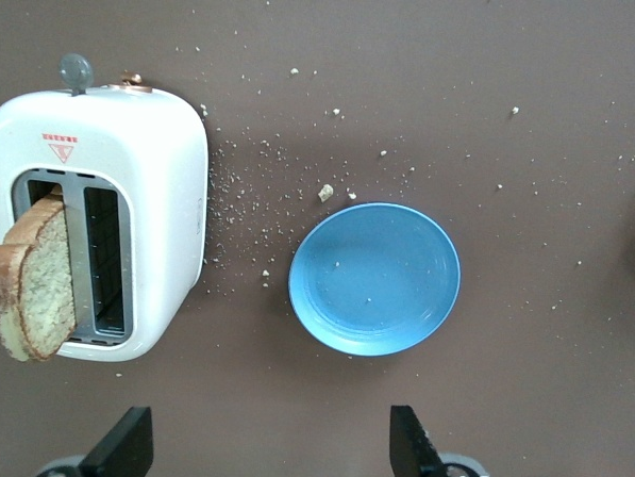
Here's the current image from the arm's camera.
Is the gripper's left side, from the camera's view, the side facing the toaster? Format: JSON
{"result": "yes"}
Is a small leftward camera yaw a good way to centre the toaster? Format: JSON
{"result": "yes"}
